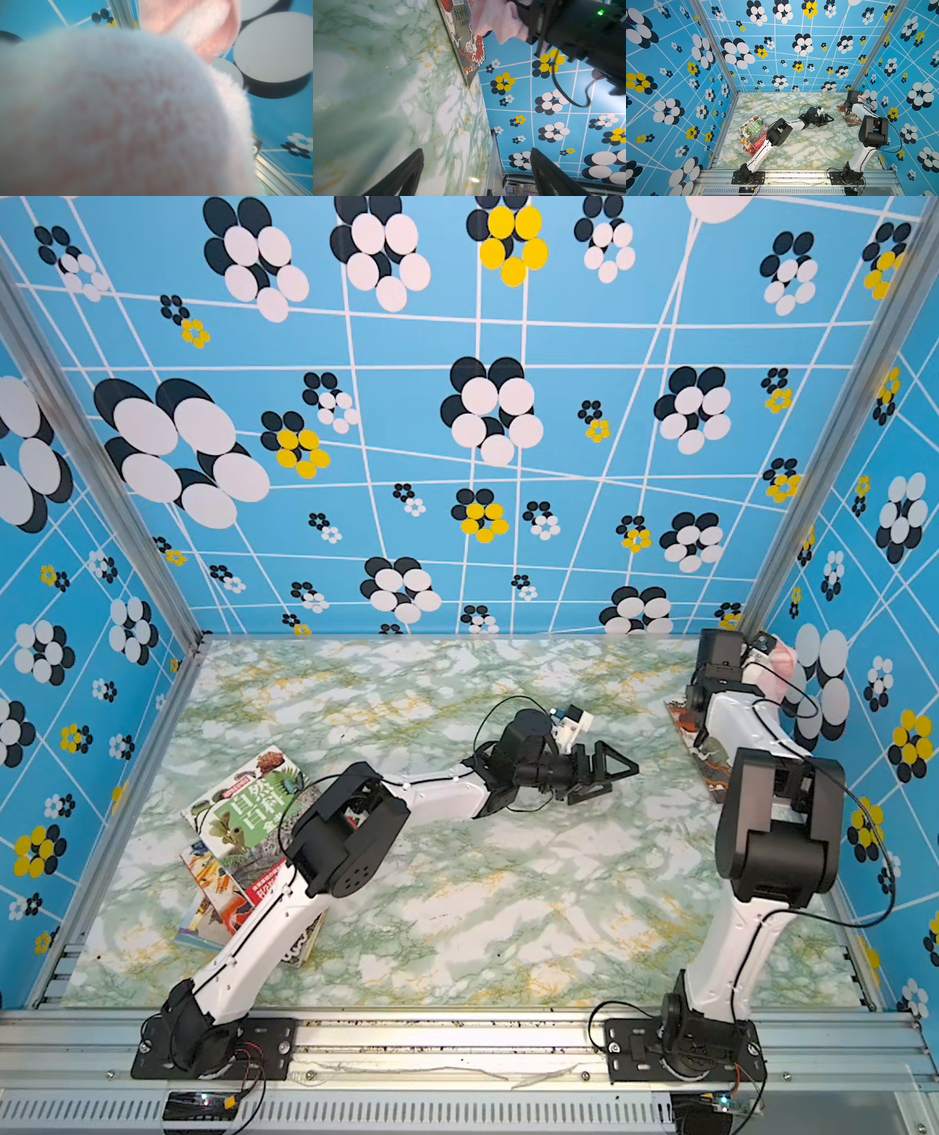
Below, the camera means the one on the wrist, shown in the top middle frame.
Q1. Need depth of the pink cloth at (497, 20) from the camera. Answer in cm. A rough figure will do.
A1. It's roughly 17 cm from the lens.

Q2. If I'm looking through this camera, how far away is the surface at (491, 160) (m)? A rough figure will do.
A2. 0.42 m, roughly.

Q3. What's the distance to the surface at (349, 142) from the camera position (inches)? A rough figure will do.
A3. Approximately 3 in.

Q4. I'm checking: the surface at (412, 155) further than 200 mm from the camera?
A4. no

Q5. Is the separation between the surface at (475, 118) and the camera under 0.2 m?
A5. no

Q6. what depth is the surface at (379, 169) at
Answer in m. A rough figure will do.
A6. Approximately 0.08 m.

